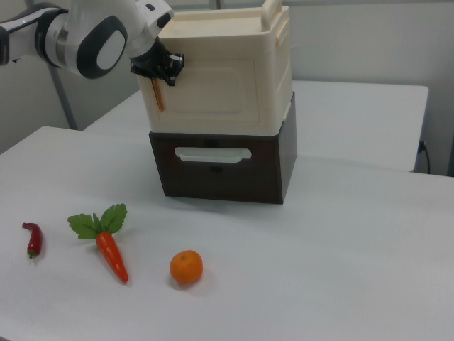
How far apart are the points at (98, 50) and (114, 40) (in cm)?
3.4
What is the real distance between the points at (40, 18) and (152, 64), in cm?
22.8
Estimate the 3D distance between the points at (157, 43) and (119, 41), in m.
0.137
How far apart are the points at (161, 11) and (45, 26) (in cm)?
21.3
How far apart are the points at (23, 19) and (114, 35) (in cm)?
16.0
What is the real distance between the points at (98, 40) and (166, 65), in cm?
24.1
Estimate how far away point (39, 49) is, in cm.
74.8
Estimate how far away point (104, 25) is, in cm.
71.4
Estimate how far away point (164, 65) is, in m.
0.932
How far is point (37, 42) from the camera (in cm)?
74.1
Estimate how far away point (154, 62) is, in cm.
88.4
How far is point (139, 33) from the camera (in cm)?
79.9
